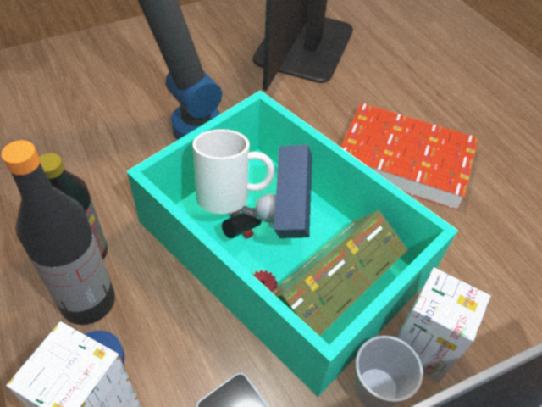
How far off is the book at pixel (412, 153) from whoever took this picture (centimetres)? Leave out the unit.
91.4
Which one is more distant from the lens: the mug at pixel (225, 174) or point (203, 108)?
point (203, 108)
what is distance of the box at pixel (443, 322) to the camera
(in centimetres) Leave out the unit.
60.9
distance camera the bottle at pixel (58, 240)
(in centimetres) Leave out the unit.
58.5
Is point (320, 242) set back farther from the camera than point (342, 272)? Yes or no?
Yes.
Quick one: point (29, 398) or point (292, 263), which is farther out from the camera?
point (292, 263)
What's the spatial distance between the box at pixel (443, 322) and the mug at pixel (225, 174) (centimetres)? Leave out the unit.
33.1
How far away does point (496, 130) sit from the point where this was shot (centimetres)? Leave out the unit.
101.2
